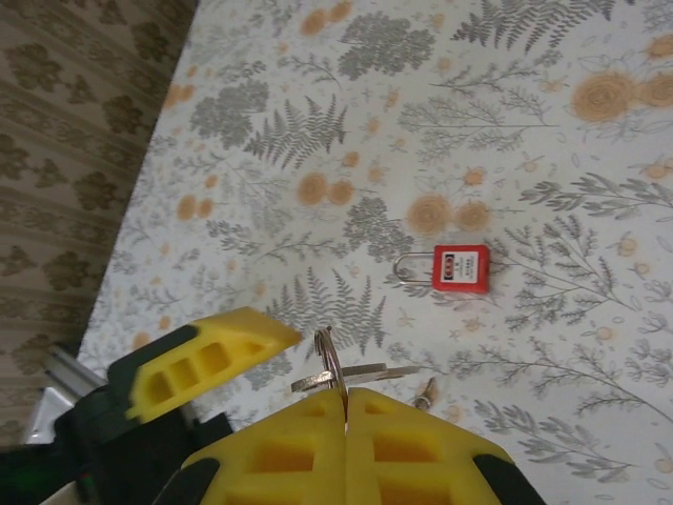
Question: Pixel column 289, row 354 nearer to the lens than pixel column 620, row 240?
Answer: no

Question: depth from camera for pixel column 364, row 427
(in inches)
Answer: 2.8

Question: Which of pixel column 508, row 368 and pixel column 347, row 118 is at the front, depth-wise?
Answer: pixel column 508, row 368

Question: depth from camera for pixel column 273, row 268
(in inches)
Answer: 18.8

